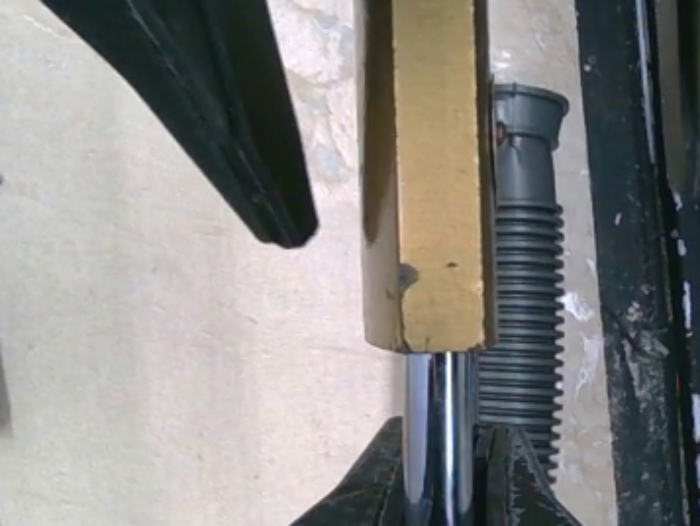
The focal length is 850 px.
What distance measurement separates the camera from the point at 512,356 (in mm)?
274

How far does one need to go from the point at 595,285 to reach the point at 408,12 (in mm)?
262

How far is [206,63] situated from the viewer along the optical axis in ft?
0.37

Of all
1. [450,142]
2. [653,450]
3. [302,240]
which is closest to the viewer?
[450,142]

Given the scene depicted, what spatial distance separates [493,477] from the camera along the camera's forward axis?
106 mm

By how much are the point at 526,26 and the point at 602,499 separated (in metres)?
0.19

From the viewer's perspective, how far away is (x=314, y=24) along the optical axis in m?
0.33

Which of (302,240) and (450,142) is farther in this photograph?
(302,240)

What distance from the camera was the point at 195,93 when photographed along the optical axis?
0.365 feet

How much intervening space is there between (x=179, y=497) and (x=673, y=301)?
0.20 metres

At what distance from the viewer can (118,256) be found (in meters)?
0.31

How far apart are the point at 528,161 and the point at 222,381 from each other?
0.13 m

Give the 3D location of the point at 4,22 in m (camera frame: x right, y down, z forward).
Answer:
(-0.115, -0.081, 0.317)

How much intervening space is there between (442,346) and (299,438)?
0.23 m

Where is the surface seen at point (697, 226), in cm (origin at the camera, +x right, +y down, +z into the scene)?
(14.4, -1.5, 33.4)

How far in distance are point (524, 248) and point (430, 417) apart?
193 mm

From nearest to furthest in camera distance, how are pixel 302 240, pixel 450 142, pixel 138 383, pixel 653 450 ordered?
pixel 450 142 → pixel 302 240 → pixel 138 383 → pixel 653 450

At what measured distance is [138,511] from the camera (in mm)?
297

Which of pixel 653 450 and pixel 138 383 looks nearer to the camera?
pixel 138 383

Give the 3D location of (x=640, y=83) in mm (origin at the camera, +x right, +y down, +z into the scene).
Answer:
(123, -76, 346)

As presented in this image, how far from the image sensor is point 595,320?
1.074 ft

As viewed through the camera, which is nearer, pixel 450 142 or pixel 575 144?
pixel 450 142

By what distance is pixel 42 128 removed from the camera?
313mm
